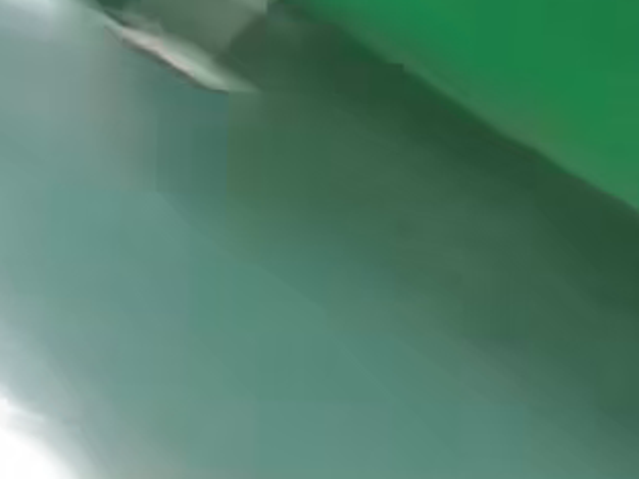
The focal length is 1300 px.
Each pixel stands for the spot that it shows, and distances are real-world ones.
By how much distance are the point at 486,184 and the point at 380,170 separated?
1.56 inches

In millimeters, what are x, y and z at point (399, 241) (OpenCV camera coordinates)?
(29, 1, 471)

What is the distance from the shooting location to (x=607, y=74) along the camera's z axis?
1.805ft

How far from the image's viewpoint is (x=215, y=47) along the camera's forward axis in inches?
18.61

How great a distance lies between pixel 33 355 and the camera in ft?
1.94

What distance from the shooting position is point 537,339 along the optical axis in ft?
1.48

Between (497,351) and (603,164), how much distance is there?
13.4 cm

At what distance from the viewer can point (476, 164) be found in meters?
0.46

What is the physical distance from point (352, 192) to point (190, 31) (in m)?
0.08

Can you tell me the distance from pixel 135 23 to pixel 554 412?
200 millimetres

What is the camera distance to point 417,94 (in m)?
0.46

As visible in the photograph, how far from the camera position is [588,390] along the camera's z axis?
0.44 meters

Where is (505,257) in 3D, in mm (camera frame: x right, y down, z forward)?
(66, 6, 455)

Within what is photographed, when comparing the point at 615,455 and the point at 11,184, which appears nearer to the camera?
the point at 615,455

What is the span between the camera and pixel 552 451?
1.479ft

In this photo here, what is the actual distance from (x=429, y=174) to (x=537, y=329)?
0.221ft

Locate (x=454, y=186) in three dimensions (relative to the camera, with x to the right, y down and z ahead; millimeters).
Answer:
(48, -19, 459)

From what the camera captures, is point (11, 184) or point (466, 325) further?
point (11, 184)

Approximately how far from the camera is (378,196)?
1.546ft

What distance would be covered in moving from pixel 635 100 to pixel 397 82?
5.28 inches

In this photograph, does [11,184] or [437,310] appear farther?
[11,184]
